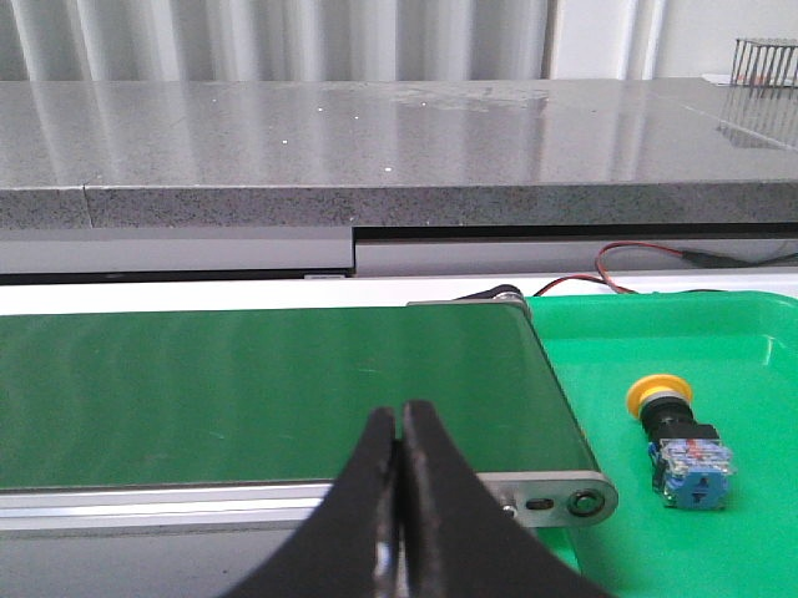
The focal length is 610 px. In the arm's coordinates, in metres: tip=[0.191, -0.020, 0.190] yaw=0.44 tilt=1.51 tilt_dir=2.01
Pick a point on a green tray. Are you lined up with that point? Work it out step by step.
Green tray: at (730, 343)
Where the gripper would land if lowered vertically: below the picture
Error right in the picture ≈ 0.249 m
Error up in the picture ≈ 0.319 m
Picture right, in the arm's axes = (cos(yaw), sin(yaw)) = (cos(0.44), sin(0.44)) = (0.905, 0.426)
Picture up, in the arm's axes = (-sin(yaw), cos(yaw)) = (-0.426, 0.905)
Move = error right · picture right + error up · picture up = 0.249 · (0.905, 0.426) + 0.319 · (-0.426, 0.905) = (0.089, 0.395) m
Target = tip + move = (0.191, -0.020) + (0.089, 0.395) = (0.280, 0.375) m
Length of the move = √(0.089² + 0.395²) = 0.405 m
Lined up (within 0.02 m)? 0.405 ≥ 0.02, so no
